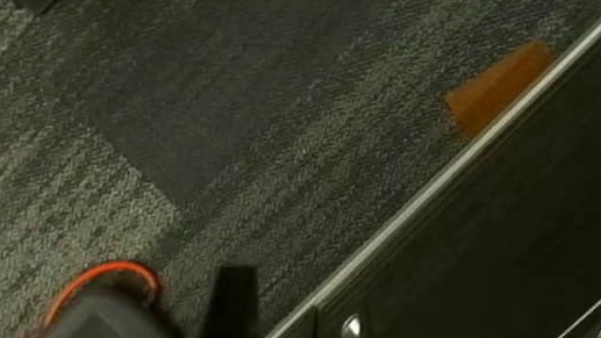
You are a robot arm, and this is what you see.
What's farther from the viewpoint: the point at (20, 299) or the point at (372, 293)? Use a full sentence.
Comparing the point at (20, 299) with the point at (372, 293), the object at greater depth is the point at (20, 299).
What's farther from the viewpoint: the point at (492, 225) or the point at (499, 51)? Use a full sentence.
Comparing the point at (492, 225) with the point at (499, 51), the object at greater depth is the point at (499, 51).
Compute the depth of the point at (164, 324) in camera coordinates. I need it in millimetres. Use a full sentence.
Measured from the camera, the point at (164, 324) is 1129 mm away.
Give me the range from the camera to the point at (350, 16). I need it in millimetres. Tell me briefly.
The point at (350, 16) sits 1030 mm from the camera.
